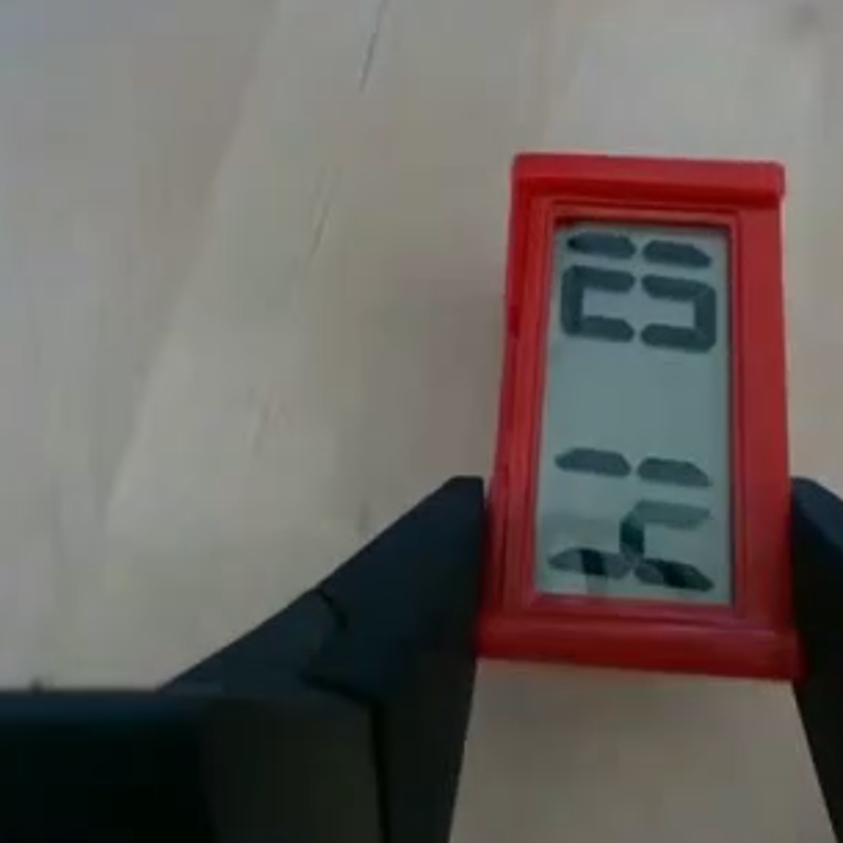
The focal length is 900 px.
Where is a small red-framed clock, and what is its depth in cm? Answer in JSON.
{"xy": [637, 493], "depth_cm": 9.7}
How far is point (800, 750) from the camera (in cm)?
11.5
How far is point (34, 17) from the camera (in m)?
0.148
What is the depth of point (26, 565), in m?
0.116
